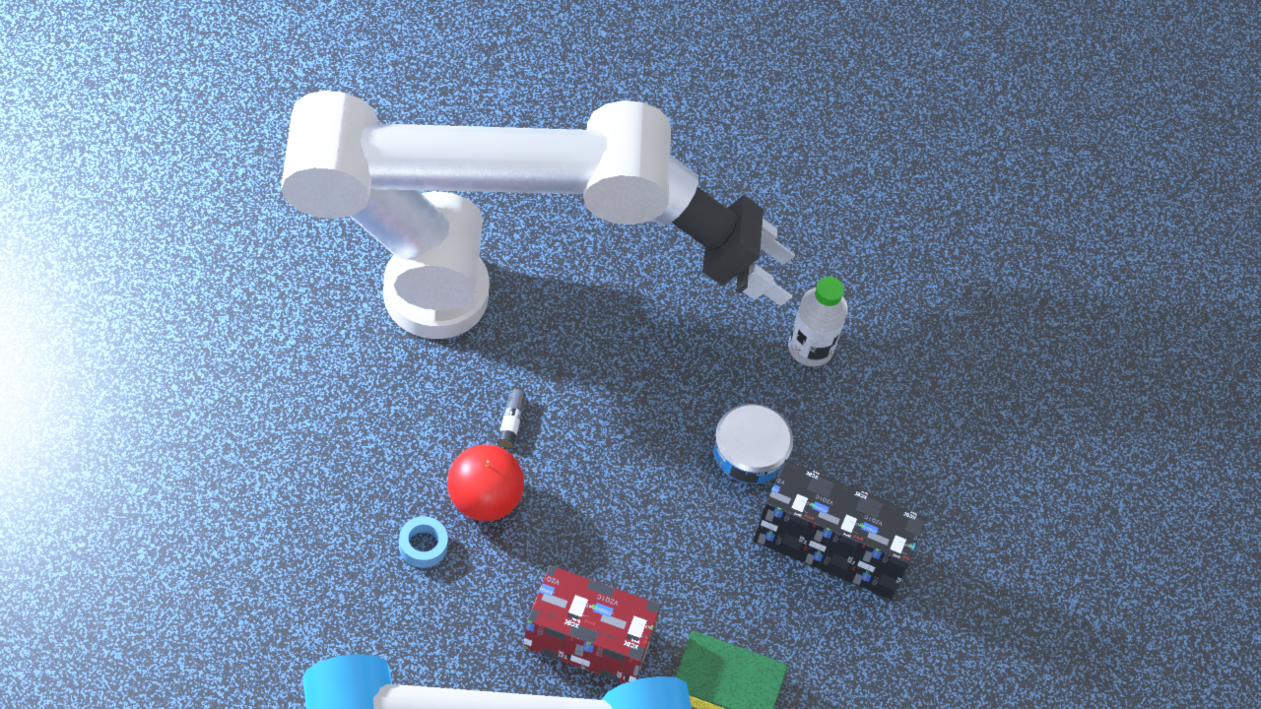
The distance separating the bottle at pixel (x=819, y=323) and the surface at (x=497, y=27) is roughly 0.59 meters.
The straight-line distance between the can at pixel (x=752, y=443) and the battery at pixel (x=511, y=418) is 0.26 meters.
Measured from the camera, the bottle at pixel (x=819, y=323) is 2.45 meters away.
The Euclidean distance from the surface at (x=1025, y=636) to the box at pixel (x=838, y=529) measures 0.24 meters.
